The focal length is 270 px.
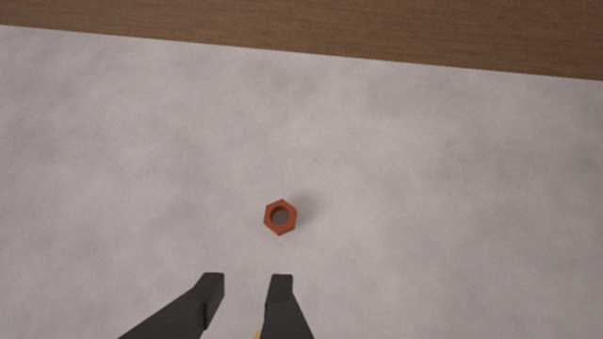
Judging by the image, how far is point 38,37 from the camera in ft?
1.200

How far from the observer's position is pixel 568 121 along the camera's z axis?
264 mm

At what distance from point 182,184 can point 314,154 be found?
0.129 meters

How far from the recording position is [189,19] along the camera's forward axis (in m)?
1.387

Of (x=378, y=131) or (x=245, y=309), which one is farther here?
(x=378, y=131)

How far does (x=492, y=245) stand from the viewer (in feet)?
0.724

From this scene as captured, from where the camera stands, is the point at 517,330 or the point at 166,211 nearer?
the point at 517,330

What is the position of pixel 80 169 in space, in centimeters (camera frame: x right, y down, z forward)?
(-22.1, 0.0, 27.5)

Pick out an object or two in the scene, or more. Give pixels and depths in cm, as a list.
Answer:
- nut (276,208): 23.6 cm

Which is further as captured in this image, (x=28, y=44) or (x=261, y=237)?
(x=28, y=44)

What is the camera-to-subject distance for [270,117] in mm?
287

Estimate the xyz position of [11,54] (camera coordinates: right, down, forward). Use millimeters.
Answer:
(-374, -149, 355)

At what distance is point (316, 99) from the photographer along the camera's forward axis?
11.56 inches

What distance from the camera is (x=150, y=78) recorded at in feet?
1.054

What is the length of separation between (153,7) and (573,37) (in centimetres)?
199.0

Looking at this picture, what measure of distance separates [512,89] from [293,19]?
1.267m

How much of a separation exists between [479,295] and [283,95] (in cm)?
25.0

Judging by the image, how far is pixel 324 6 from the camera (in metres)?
1.367
